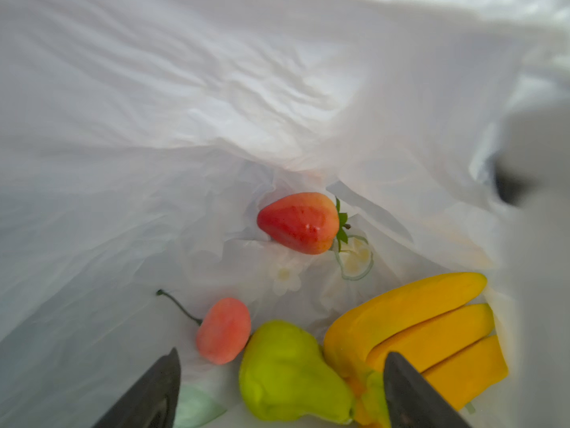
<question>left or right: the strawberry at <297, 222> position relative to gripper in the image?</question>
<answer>Right</answer>
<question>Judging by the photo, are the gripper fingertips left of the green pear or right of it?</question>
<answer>Left</answer>
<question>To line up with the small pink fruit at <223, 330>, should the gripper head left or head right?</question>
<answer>Left</answer>
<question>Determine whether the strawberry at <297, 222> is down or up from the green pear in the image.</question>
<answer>Up</answer>
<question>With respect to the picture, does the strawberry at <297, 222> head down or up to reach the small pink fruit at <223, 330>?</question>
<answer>Down</answer>
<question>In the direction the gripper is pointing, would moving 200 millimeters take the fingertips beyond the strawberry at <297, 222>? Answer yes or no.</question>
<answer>Yes</answer>
